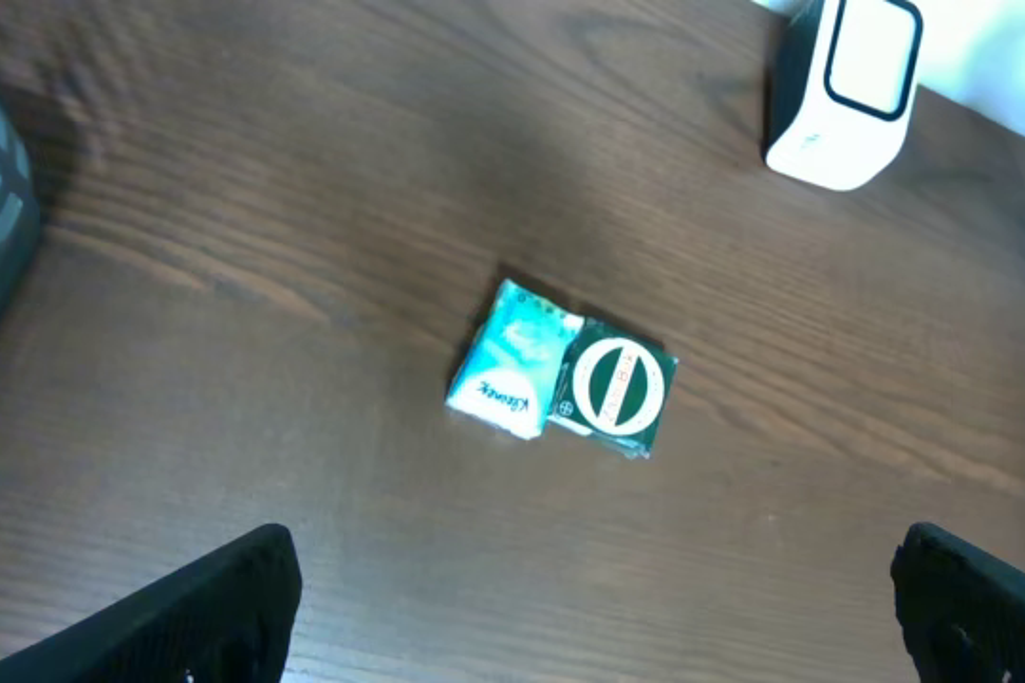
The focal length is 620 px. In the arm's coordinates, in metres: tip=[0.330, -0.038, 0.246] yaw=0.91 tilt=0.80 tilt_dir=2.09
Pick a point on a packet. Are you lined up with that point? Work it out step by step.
Packet: at (503, 386)
Going straight down, the gripper lands at: (411, 525)
Gap right in the image ~ 0.039 m
Gap up in the image ~ 0.072 m
Image right, in the arm's axes = (cos(yaw), sin(yaw)) = (cos(0.91), sin(0.91)) = (0.614, 0.790)
Image up, in the arm's axes = (-sin(yaw), cos(yaw)) = (-0.790, 0.614)
Move = gap right * image right + gap up * image up = 0.039 * (0.614, 0.790) + 0.072 * (-0.790, 0.614) = (-0.033, 0.075) m
Target = tip + move = (0.330, -0.038) + (-0.033, 0.075) = (0.297, 0.037) m
Length of the move = sqrt((-0.033)**2 + 0.075**2) = 0.082 m
Lined up (within 0.02 m)? 0.082 >= 0.02, so no
